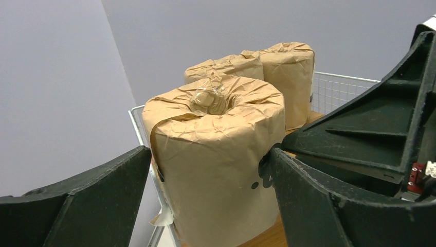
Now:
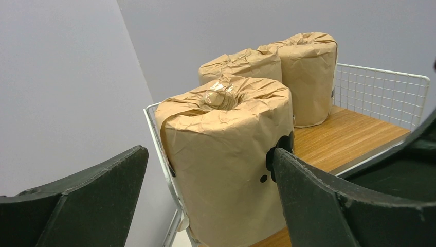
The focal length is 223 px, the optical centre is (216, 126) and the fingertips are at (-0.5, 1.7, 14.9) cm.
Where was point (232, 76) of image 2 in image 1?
[223, 75]
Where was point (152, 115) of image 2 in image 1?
[138, 117]
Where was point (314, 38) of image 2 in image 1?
[294, 47]
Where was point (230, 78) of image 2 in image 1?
[221, 77]
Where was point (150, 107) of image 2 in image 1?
[136, 109]
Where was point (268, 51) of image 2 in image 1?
[251, 55]
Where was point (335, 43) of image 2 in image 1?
[312, 51]
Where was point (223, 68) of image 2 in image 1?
[208, 69]
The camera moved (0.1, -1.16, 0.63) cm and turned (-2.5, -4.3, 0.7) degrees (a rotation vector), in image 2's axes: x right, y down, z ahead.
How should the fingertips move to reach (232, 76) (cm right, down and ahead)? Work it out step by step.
In image 1: (223, 75)
Lens distortion: small
Corrected for the turn = (223, 75) rotated by (2.5, 4.3, -0.7) degrees = (239, 64)
Shift in y = 64 - 76 = -12 px
Pixels from centre = 64 - 126 = -62 px
Depth = (focal length × move down - pixels from centre × move ahead) / shift = (223 × (-1.16) - (-62) × 0.63) / (-12) = (-258.68 - (-39.06)) / (-12) = -219.62 / (-12) = 18.3 cm
Right of the camera = (x - centre x) × depth / focal length = (232 - 216) × 18.3 / 223 = 1.3 cm
Down from the camera = (y - centre y) × depth / focal length = (76 - 126) × 18.3 / 223 = -4.1 cm
From the fingertips = (right, down, depth) - fingertips = (1.3, -4.1, 18.3) - (-0.5, 1.7, 14.9) = (1.8, -5.8, 3.4) cm
Between the fingers? no
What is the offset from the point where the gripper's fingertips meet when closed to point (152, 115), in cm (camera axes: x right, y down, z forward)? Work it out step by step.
In image 1: (138, 117)
Lens distortion: small
Corrected for the turn = (138, 117) rotated by (2.5, 4.3, -0.7) degrees = (156, 108)
Shift in y = 108 - 115 = -7 px, too small to triangulate
Depth ≈ 34.5 cm
Right of the camera = (x - centre x) × depth / focal length = (152 - 216) × 34.5 / 223 = -9.9 cm
Down from the camera = (y - centre y) × depth / focal length = (115 - 126) × 34.5 / 223 = -1.7 cm
From the fingertips = (right, down, depth) - fingertips = (-9.9, -1.7, 34.5) - (-0.5, 1.7, 14.9) = (-9.4, -3.4, 19.6) cm
Between the fingers? no
